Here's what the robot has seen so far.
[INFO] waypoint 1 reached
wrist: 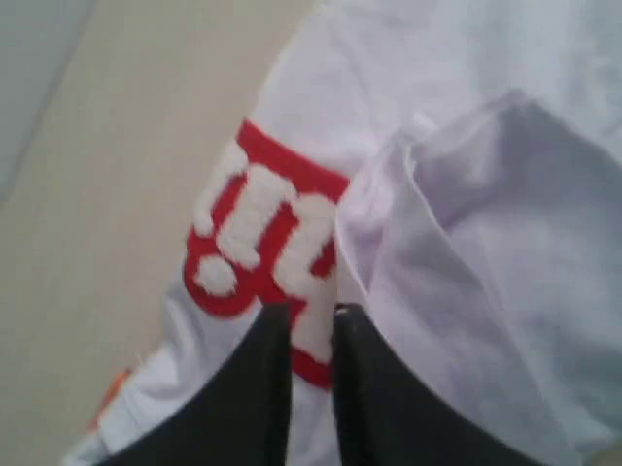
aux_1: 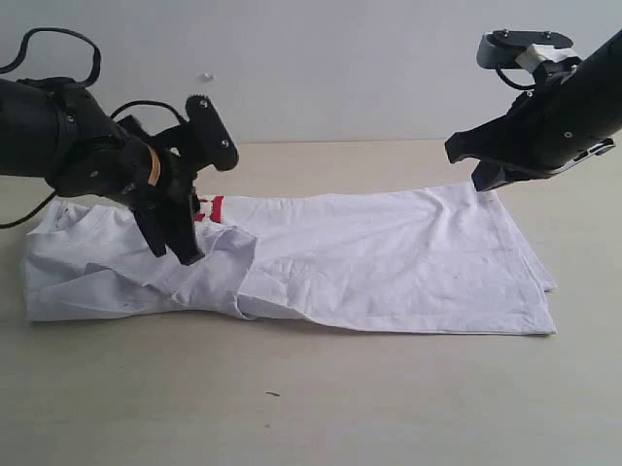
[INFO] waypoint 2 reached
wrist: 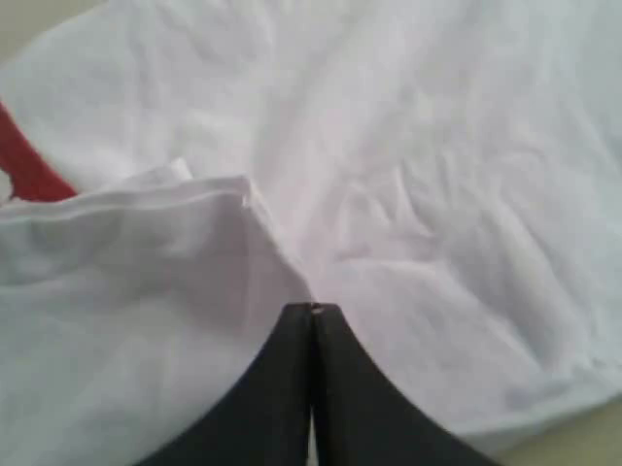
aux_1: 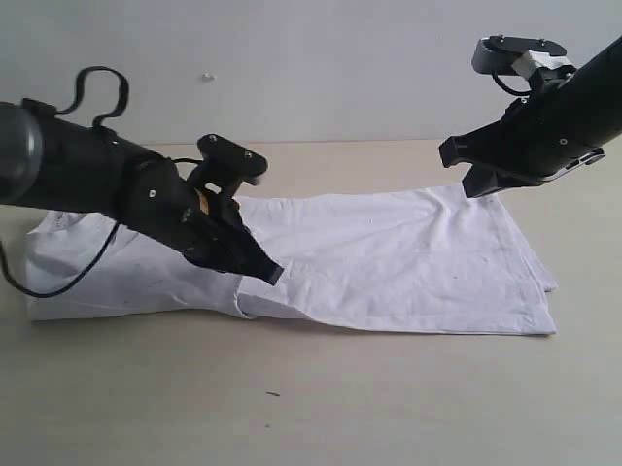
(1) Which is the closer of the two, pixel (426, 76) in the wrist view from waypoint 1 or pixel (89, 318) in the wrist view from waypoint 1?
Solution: Depth-wise, of pixel (426, 76) in the wrist view from waypoint 1 and pixel (89, 318) in the wrist view from waypoint 1, the nearer is pixel (426, 76) in the wrist view from waypoint 1.
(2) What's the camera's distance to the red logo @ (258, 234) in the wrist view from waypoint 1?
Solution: The z-distance from the camera to the red logo @ (258, 234) in the wrist view from waypoint 1 is 20 cm.
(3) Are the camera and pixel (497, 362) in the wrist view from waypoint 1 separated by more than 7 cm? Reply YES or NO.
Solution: YES.
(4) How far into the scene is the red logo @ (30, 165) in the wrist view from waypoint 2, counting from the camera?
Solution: Seen from the camera, the red logo @ (30, 165) in the wrist view from waypoint 2 lies at a depth of 17 cm.
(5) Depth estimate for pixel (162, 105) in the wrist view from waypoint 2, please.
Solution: The depth at pixel (162, 105) in the wrist view from waypoint 2 is 19 cm.
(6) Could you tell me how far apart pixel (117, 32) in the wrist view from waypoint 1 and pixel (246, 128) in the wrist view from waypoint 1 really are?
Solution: A string stretched from pixel (117, 32) in the wrist view from waypoint 1 to pixel (246, 128) in the wrist view from waypoint 1 would measure 16 cm.
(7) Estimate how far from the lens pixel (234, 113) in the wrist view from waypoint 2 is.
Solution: Pixel (234, 113) in the wrist view from waypoint 2 sits 19 cm from the camera.
